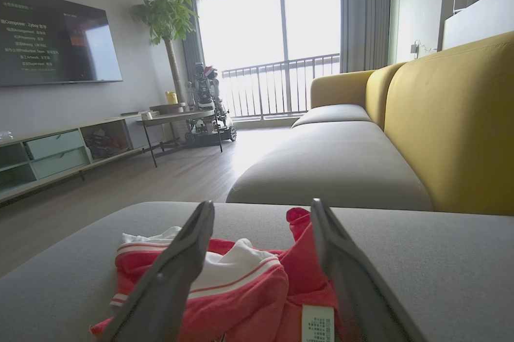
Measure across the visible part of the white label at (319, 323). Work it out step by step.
Physical size ≈ 2.3 cm
Edges: (301, 323), (334, 323)
Apparent size = 334 - 301 = 33 px
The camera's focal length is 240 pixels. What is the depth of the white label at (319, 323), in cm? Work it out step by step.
Depth = focal length × physical size / apparent size = 240 × 2.3 / 33 = 16.7 cm
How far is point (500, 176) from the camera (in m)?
0.434
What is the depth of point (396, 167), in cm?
68.4
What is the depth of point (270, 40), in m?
3.217
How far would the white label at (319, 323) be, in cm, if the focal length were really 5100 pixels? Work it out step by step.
Depth = focal length × physical size / apparent size = 5100 × 2.3 / 33 = 355.5 cm
